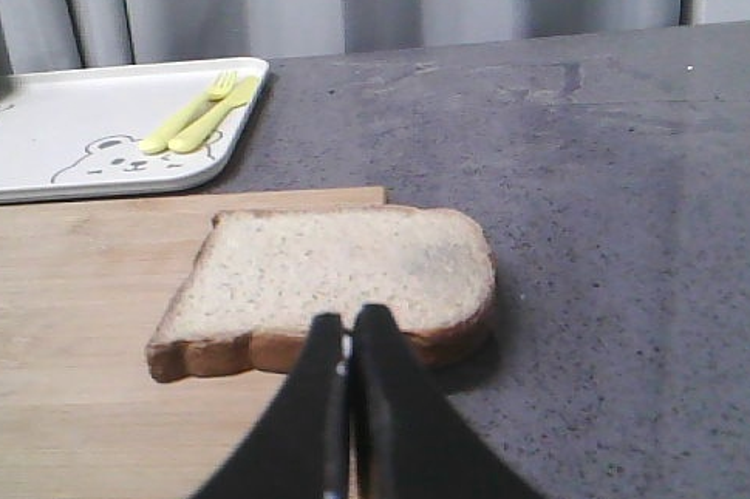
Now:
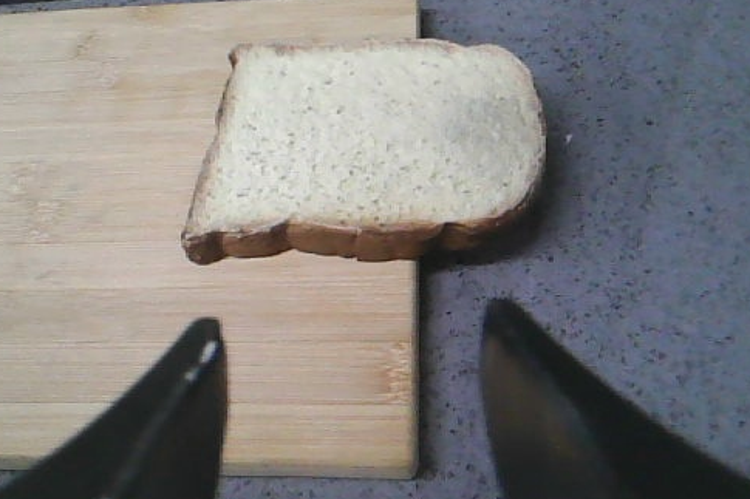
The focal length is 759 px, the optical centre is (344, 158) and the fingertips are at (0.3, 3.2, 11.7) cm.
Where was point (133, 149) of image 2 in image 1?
[112, 296]
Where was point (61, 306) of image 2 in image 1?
[16, 419]
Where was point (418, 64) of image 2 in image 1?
[381, 221]
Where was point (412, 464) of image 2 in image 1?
out of view
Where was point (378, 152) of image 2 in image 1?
[340, 281]
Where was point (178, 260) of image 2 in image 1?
[141, 380]
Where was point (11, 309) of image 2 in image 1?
out of view
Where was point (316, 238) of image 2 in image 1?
[277, 351]
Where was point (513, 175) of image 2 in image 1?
[465, 297]
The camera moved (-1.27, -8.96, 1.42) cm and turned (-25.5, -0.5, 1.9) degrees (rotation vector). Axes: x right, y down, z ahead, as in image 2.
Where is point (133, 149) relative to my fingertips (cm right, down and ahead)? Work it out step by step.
Match in image 1: (112, 296)
Lens distortion: small
Without the rotation = (112, 296) rotated by (25.5, 0.5, -1.9) degrees = (114, -40)
Shift in y = -40 − 149 = -189 px
Pixels from centre = -40 − 158 = -198 px
Depth = (focal length × move down − pixels from centre × move ahead) ÷ shift = (759 × (-8.96) − (-198) × 1.42) ÷ (-189) = (-6800.64 − (-281.16)) ÷ (-189) = -6519.48 ÷ (-189) = 34.5 cm
Right of the camera = (x − centre x) × depth ÷ focal length = (133 − 344) × 34.5 ÷ 759 = -9.6 cm
Down from the camera = (y − centre y) × depth ÷ focal length = (149 − 158) × 34.5 ÷ 759 = -0.4 cm
Offset = (right, down, depth) − fingertips = (-9.6, -0.4, 34.5) − (0.3, 3.2, 11.7) = (-9.9, -3.6, 22.8) cm
Between the fingers? no
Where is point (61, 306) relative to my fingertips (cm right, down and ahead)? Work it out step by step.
Match in image 1: (16, 419)
Lens distortion: small
Without the rotation = (16, 419) rotated by (25.5, 0.5, -1.9) degrees = (43, 81)
Shift in y = 81 − 306 = -225 px
Pixels from centre = 81 − 158 = -77 px
Depth = (focal length × move down − pixels from centre × move ahead) ÷ shift = (759 × (-8.96) − (-77) × 1.42) ÷ (-225) = (-6800.64 − (-109.34)) ÷ (-225) = -6691.3 ÷ (-225) = 29.7 cm
Right of the camera = (x − centre x) × depth ÷ focal length = (61 − 344) × 29.7 ÷ 759 = -11.1 cm
Down from the camera = (y − centre y) × depth ÷ focal length = (306 − 158) × 29.7 ÷ 759 = 5.8 cm
Offset = (right, down, depth) − fingertips = (-11.1, 5.8, 29.7) − (0.3, 3.2, 11.7) = (-11.4, 2.6, 18.0) cm
Between the fingers? no
